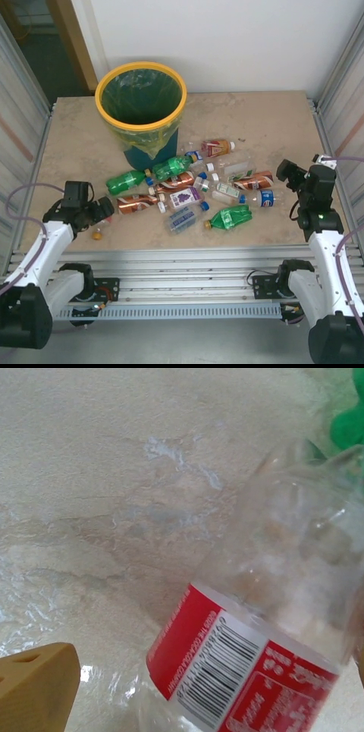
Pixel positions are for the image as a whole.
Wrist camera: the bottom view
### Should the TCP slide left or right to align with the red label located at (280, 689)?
Right

